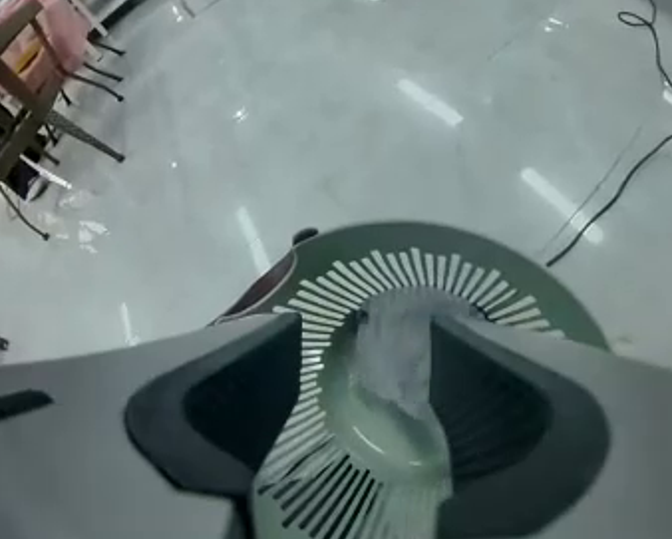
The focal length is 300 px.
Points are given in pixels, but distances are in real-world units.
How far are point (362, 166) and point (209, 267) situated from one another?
433mm

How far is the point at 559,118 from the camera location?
47.9 cm

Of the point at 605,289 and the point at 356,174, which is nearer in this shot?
the point at 605,289

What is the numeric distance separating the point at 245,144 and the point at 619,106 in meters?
0.959

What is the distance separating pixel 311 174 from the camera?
670 mm

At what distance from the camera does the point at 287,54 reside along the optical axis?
2.747ft

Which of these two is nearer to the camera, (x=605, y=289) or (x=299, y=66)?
(x=605, y=289)

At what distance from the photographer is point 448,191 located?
1.786ft

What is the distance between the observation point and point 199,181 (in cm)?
80.3

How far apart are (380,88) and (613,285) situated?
672 mm

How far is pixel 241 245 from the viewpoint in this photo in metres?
0.690

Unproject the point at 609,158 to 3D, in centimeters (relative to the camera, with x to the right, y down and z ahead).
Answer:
(54.2, -18.0, 43.0)

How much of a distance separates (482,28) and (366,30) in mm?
368

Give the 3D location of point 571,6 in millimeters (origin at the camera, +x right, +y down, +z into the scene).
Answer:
(710, -719, 497)

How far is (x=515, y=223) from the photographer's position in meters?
0.485

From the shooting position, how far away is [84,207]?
1.036 metres
